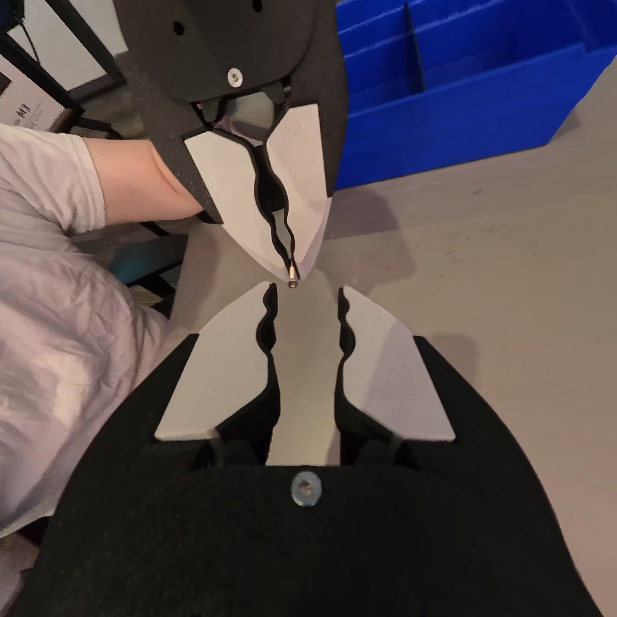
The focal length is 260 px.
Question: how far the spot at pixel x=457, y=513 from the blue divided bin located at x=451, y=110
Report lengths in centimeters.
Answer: 32.2 centimeters

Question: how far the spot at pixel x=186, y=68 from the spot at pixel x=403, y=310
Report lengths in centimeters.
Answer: 24.8 centimeters

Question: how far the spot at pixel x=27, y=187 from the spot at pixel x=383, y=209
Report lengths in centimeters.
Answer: 40.3 centimeters

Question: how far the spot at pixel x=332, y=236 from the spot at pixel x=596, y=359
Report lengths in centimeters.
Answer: 27.5 centimeters

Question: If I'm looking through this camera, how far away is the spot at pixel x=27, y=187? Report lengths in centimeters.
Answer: 28.2 centimeters

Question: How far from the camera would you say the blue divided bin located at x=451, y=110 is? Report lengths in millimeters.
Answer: 248 millimeters

